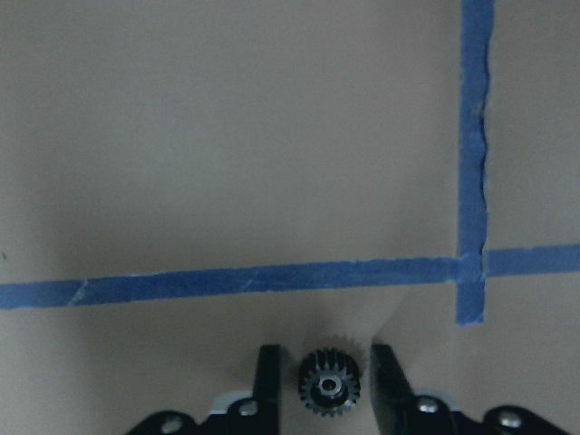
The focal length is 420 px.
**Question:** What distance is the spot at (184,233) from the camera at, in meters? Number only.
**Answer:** 0.145

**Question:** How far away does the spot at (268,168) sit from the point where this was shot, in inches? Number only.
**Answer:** 5.5

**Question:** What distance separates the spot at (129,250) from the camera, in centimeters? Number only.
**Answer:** 14.7

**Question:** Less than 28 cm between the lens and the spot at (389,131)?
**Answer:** Yes.

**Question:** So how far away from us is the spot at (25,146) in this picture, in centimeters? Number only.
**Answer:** 14.0

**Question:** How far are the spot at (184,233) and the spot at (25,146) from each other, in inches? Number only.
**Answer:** 2.4

